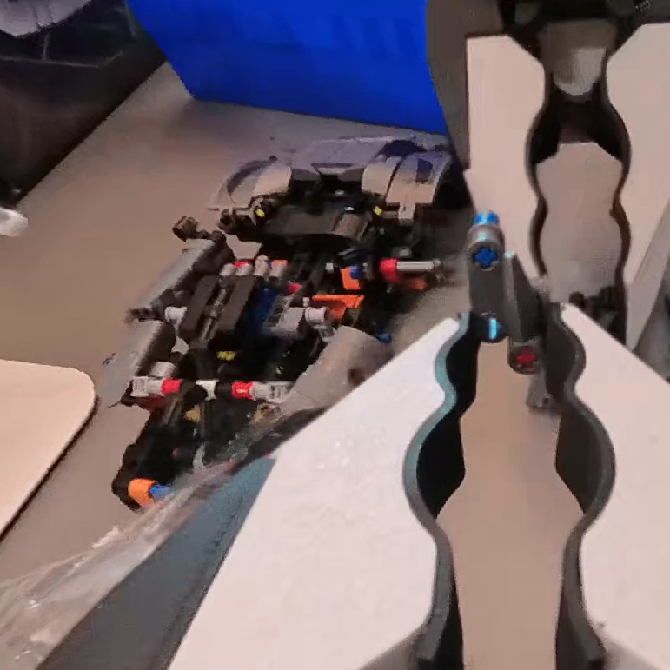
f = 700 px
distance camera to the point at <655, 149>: 0.203 m
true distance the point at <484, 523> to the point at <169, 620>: 0.204 m
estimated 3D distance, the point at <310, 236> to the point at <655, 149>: 0.191 m
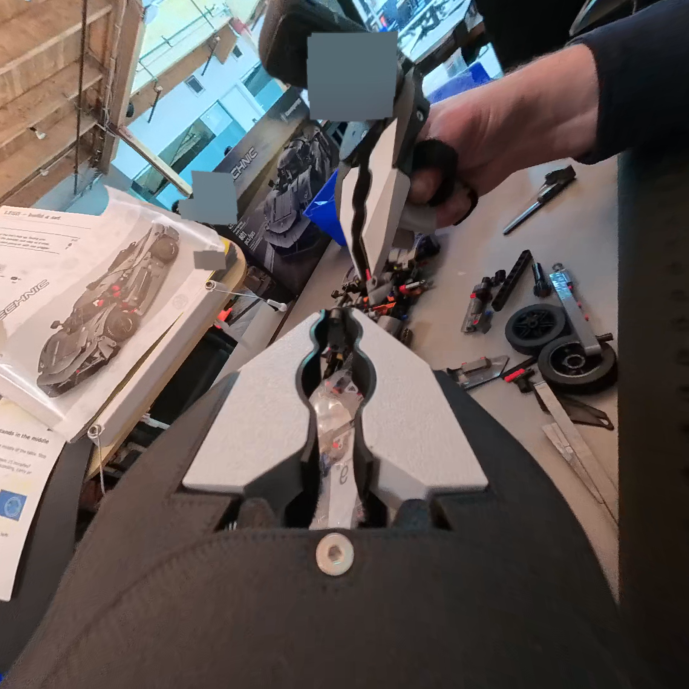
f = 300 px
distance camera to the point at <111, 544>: 0.053 m
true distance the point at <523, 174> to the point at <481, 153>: 0.212 m
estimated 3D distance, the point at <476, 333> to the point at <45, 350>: 0.449 m
